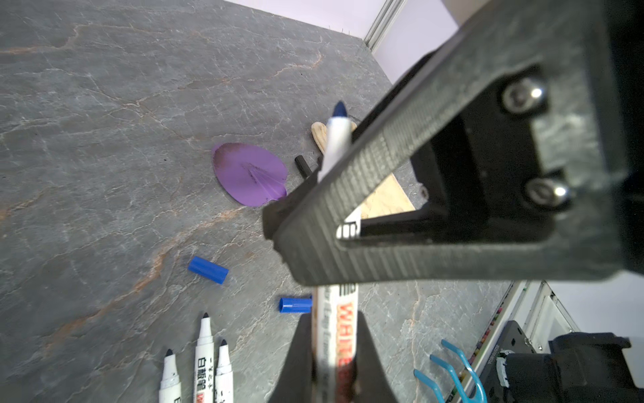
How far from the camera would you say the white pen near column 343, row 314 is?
The distance between the lens and the white pen near column 343, row 314 is 65 millimetres.
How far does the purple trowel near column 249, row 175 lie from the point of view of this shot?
In camera coordinates, the purple trowel near column 249, row 175 has a depth of 265 millimetres.
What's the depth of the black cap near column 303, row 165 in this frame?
The black cap near column 303, row 165 appears at a camera distance of 326 millimetres.
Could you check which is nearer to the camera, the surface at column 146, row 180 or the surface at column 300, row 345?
Checking the surface at column 146, row 180 against the surface at column 300, row 345, the one with less depth is the surface at column 300, row 345.
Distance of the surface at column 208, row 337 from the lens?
Measured from the camera, the surface at column 208, row 337 is 191 millimetres away.
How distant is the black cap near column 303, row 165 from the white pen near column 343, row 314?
The white pen near column 343, row 314 and the black cap near column 303, row 165 sit about 274 millimetres from each other.
